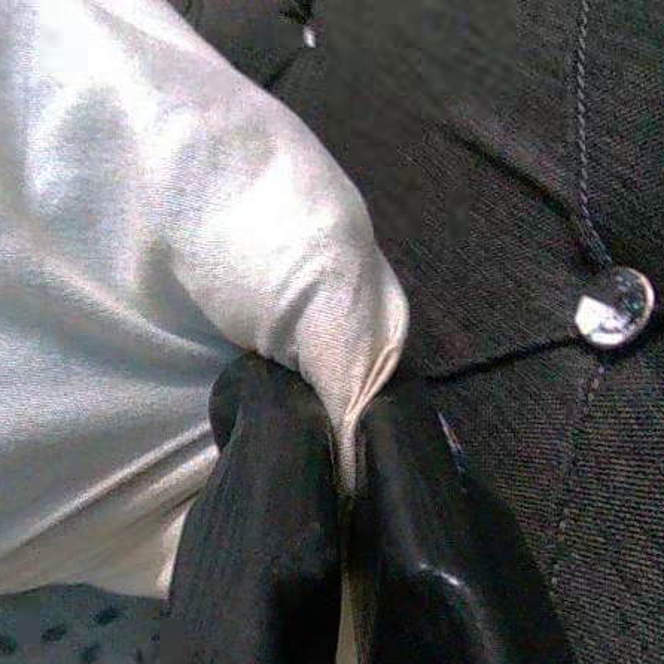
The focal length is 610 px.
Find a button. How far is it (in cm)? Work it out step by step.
Pixel: (612, 305)
Edges: (592, 285), (640, 332)
Apparent span = √((640 - 592)² + (332 - 285)²) = 67 px
Actual span ≈ 1.3 cm
Depth = focal length × actual span / apparent span = 610 × 1.3 / 67 = 11.8 cm
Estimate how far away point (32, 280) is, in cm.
8.9
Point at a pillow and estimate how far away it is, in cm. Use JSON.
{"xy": [70, 283], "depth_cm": 8.9}
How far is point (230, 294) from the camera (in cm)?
8.6
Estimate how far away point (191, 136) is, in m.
0.088
